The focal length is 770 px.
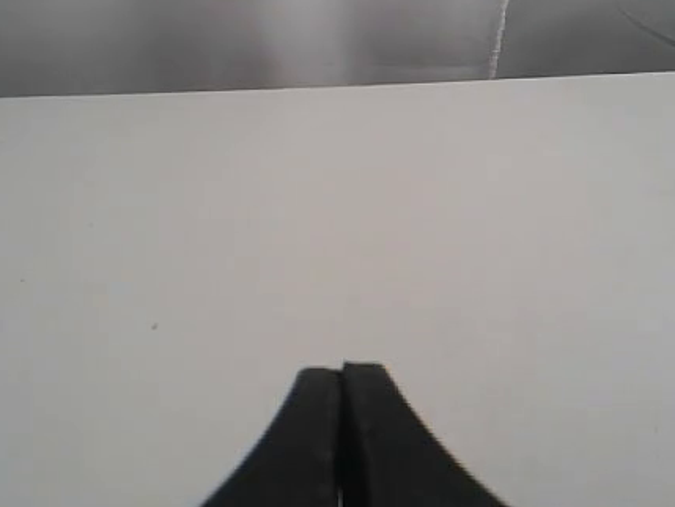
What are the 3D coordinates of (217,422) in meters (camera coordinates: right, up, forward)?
(-0.056, -0.080, 0.365)

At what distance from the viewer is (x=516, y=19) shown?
655 mm

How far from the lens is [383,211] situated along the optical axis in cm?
49.0

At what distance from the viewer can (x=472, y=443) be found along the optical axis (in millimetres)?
353

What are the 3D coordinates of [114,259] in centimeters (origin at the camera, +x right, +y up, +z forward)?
(-13.3, -0.3, 46.1)

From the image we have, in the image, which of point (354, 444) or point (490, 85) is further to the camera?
point (490, 85)

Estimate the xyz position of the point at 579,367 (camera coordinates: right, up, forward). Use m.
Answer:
(0.120, -0.057, 0.388)

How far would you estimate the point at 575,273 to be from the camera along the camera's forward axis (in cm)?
44.3

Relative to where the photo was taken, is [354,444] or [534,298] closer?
[354,444]

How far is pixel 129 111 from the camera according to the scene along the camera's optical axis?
0.59 m

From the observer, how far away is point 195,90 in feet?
2.15

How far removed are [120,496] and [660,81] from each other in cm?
51.6

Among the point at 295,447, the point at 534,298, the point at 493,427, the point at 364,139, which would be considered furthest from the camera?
the point at 364,139

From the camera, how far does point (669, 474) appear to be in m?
0.34

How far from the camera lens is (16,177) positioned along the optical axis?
20.70 inches

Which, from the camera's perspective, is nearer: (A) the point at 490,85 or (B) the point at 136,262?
(B) the point at 136,262

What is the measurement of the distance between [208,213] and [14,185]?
0.454 feet

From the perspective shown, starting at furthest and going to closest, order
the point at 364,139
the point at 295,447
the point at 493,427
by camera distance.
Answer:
the point at 364,139 → the point at 493,427 → the point at 295,447

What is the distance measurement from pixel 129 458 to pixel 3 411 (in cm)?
7.4

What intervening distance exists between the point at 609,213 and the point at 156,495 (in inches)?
12.54

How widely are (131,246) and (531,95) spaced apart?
0.33 m

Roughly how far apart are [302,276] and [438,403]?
0.12 m

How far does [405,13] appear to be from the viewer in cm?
63.5
